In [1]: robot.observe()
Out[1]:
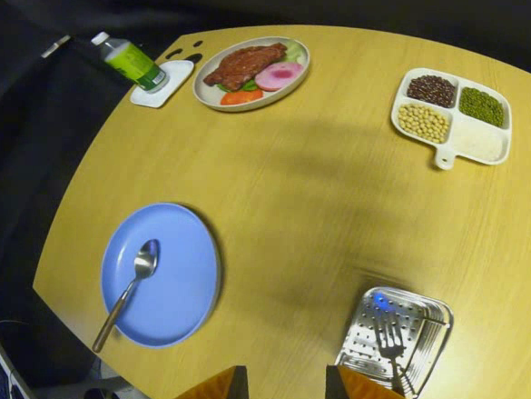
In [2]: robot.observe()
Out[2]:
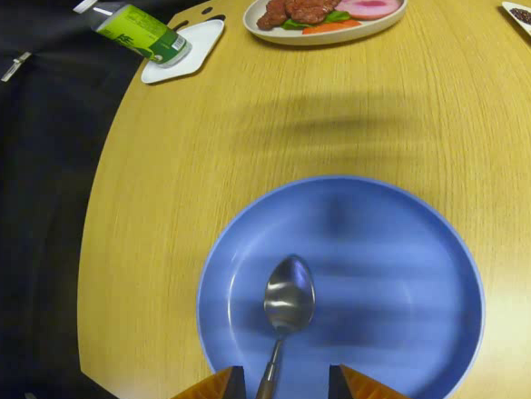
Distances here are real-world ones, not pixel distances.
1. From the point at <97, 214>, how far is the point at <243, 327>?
About 30.6 centimeters
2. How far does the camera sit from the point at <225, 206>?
About 27.3 centimeters
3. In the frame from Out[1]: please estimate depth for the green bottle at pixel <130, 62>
About 46.4 centimeters
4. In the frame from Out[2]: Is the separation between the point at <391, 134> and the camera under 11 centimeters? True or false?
False
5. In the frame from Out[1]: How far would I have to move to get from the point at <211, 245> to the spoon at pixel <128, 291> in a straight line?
About 15.9 centimeters
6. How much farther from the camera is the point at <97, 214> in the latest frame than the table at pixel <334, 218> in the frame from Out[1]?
6.5 centimeters
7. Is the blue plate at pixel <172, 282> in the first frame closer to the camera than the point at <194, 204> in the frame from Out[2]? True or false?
False
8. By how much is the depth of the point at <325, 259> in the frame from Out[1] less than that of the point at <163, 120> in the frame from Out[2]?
6.2 centimeters
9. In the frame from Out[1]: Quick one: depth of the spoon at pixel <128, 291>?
About 37.1 centimeters
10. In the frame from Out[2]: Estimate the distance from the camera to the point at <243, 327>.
About 21.6 centimeters
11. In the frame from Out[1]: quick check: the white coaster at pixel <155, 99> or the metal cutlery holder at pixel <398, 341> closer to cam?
The metal cutlery holder
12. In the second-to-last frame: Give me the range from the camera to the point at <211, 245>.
About 34.0 centimeters
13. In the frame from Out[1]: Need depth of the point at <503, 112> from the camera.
About 29.5 centimeters
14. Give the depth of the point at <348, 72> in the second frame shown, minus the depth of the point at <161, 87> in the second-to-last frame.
-29.4 centimeters
